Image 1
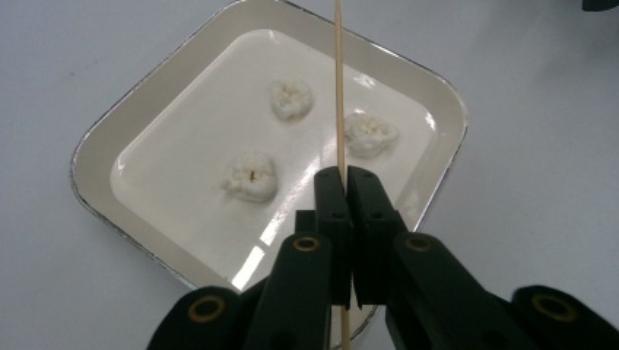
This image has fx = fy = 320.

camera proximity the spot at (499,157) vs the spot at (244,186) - The spot at (244,186).
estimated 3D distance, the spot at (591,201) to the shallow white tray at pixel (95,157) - 9.7 inches.
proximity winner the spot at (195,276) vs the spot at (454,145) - The spot at (195,276).
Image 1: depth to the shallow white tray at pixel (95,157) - 5.8 inches.
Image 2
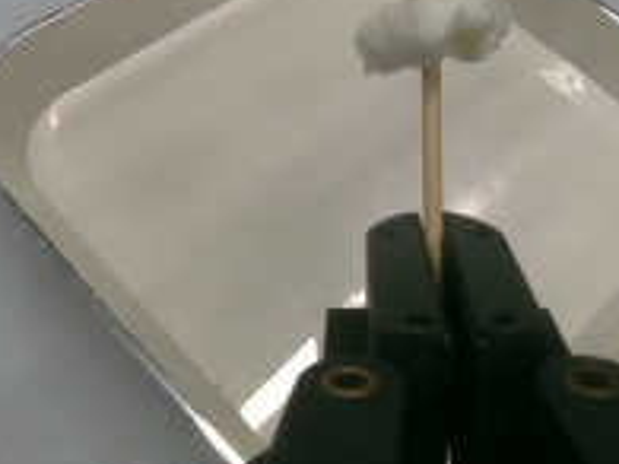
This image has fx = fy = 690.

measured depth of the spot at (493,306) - 3.1 inches.
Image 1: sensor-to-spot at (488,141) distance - 6.9 inches.
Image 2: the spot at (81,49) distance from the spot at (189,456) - 4.0 inches.
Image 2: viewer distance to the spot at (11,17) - 7.6 inches.
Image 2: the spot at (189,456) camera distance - 5.5 inches.
